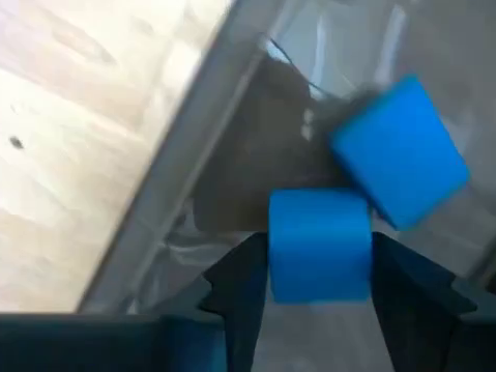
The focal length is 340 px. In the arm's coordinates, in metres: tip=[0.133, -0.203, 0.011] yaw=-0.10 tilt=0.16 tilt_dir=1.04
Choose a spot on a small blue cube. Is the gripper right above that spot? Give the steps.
Small blue cube: at (317, 245)
Where the gripper would land: (318, 245)
Error right in the image: about -0.002 m
Error up in the image: about 0.005 m
Image right, in the arm's axes = (cos(yaw), sin(yaw)) = (cos(-0.10), sin(-0.10)) = (0.995, -0.100)
Image up, in the arm's axes = (-sin(yaw), cos(yaw)) = (0.100, 0.995)
Move = error right * image right + error up * image up = -0.002 * (0.995, -0.100) + 0.005 * (0.100, 0.995) = (-0.001, 0.005) m
Goal = tip + move = (0.133, -0.203) + (-0.001, 0.005) = (0.132, -0.198) m
Length of the move = sqrt((-0.001)^2 + 0.005^2) = 0.005 m
Lined up (within 0.02 m)? 0.005 < 0.02, so yes
